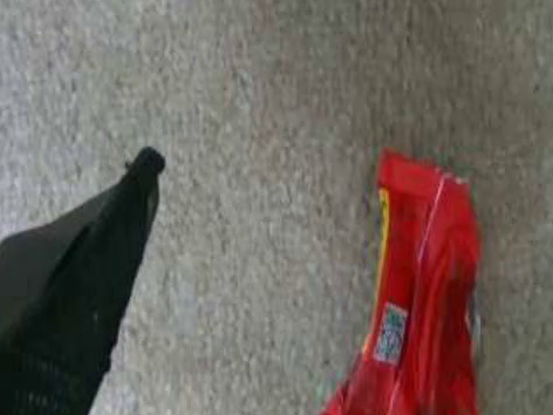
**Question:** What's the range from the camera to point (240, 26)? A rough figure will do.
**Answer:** Approximately 202 mm

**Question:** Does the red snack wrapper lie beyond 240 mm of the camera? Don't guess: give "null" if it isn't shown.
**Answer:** Nope

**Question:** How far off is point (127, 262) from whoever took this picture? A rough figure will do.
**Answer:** Approximately 112 mm

